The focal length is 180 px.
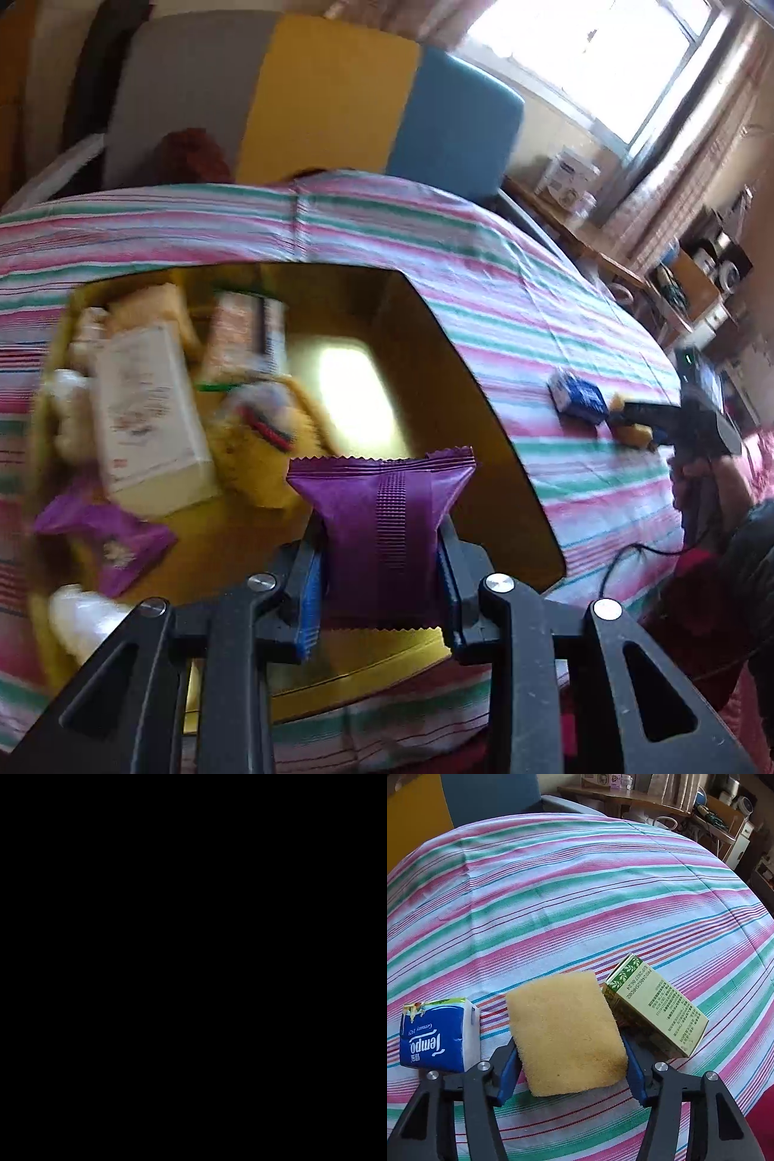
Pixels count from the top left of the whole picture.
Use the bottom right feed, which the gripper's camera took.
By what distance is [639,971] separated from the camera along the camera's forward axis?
0.362 ft

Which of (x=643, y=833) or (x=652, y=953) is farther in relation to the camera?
(x=643, y=833)

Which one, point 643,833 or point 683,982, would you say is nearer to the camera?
point 683,982

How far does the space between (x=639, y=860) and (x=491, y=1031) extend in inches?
11.02

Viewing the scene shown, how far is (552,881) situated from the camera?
0.19 meters

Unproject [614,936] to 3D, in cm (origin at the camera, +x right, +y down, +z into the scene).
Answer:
(3.0, -2.8, 16.1)

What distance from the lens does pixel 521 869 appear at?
20.4 centimetres

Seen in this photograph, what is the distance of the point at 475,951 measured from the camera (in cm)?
14.9

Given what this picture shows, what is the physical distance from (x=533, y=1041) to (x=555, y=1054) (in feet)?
0.04

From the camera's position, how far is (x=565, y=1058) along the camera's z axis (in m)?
0.08

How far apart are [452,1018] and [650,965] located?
15.7cm

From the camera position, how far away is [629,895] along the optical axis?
18.8cm

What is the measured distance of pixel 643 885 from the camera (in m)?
0.20

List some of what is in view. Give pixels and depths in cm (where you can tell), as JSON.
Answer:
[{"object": "striped tablecloth", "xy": [572, 893], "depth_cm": 18.5}, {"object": "cluttered desk", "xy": [633, 797]}, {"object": "yellow sponge", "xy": [564, 1027], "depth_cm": 9.1}, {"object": "green carton", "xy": [656, 1008], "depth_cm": 9.8}, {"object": "blue tissue pack", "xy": [436, 1036], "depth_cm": 8.7}]

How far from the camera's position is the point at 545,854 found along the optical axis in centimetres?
22.3

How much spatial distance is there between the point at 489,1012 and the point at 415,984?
102mm

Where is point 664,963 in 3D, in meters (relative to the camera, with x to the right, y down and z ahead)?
(0.074, -0.005, 0.150)

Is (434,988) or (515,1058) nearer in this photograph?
(515,1058)
